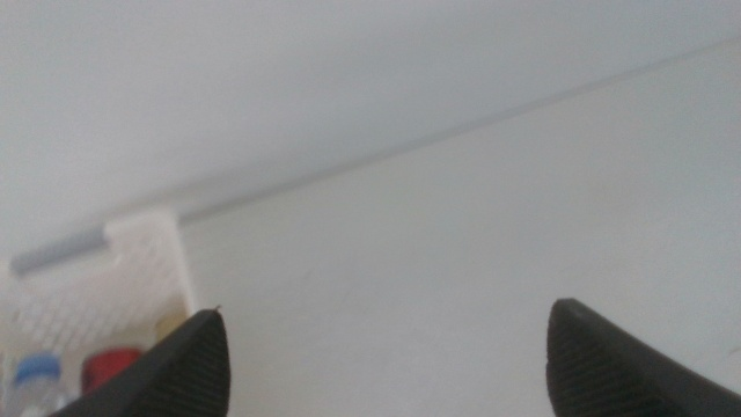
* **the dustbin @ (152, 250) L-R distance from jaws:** Left 0.190 m.
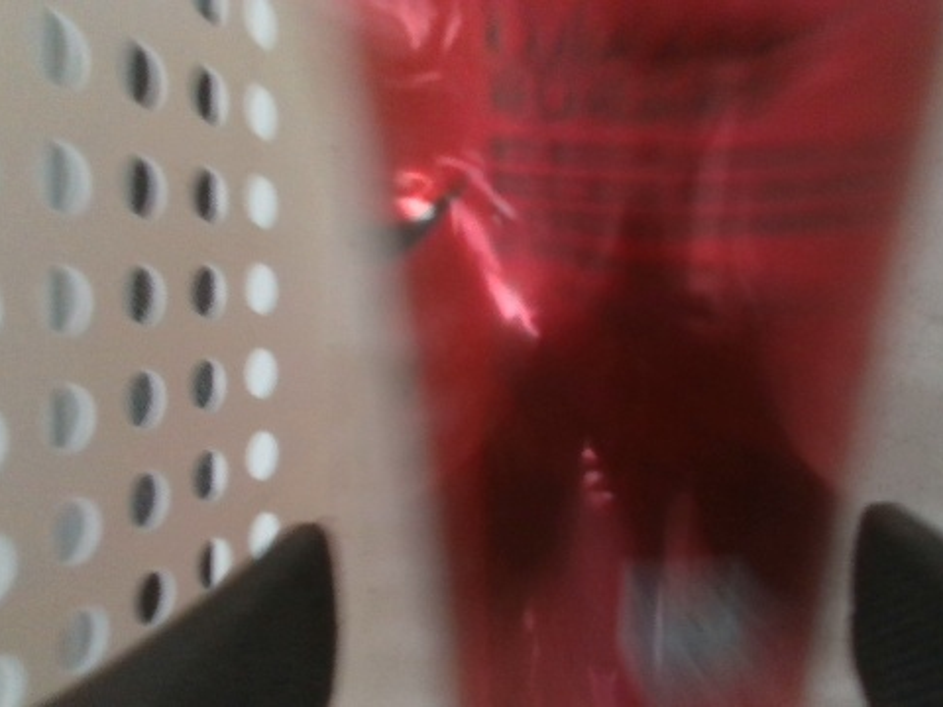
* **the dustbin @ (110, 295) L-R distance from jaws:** Left 0.061 m.
